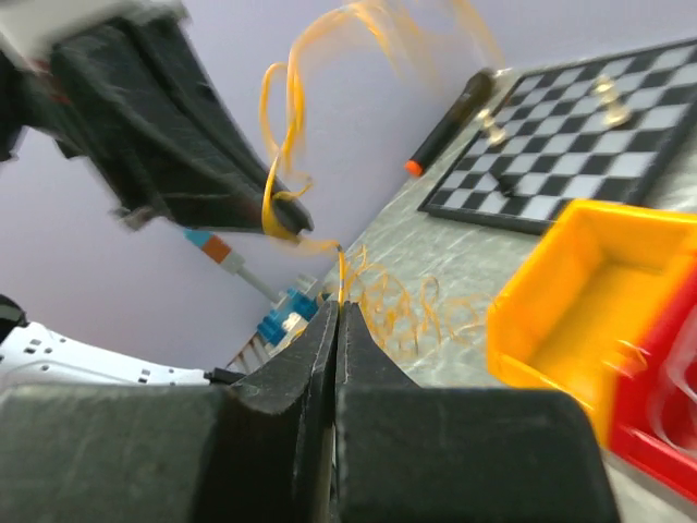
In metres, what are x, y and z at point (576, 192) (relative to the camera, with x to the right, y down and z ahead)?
(0.252, -0.077, 0.488)

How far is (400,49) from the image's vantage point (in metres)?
0.793

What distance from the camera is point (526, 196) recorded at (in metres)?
0.537

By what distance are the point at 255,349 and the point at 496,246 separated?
0.468m

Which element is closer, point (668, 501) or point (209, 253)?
point (668, 501)

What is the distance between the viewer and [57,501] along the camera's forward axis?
0.029m

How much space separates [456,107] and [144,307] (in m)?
0.656

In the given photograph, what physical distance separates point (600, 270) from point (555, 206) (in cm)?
10.1

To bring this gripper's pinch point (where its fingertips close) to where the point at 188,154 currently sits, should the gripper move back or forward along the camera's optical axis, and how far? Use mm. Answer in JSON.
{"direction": "forward", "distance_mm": 50}

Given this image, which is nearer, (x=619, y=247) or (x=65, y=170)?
(x=619, y=247)

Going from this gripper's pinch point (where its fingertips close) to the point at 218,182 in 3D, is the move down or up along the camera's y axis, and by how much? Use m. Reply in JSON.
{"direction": "up", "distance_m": 0.056}

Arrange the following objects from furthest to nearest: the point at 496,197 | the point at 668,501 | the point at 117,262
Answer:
the point at 117,262 > the point at 496,197 > the point at 668,501

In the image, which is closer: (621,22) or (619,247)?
(619,247)

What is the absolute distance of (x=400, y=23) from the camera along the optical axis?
781mm

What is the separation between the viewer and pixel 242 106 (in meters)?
0.697

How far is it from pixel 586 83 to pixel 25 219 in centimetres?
82.2

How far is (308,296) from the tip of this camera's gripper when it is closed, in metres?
0.574

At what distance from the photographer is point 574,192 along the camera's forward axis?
491 millimetres

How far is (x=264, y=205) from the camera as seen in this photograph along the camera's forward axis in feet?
0.687

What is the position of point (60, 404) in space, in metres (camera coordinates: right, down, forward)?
(-0.023, 0.011, 0.033)

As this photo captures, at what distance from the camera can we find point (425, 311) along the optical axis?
556 millimetres

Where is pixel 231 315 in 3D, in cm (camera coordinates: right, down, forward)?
(-22.6, 10.1, 77.3)

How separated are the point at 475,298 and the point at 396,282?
146mm

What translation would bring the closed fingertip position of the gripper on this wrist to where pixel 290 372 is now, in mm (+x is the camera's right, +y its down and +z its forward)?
(-8, 4, -63)

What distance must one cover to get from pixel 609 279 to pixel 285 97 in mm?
562

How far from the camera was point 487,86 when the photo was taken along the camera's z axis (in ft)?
2.601

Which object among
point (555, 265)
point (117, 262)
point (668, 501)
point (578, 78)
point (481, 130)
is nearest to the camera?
point (668, 501)
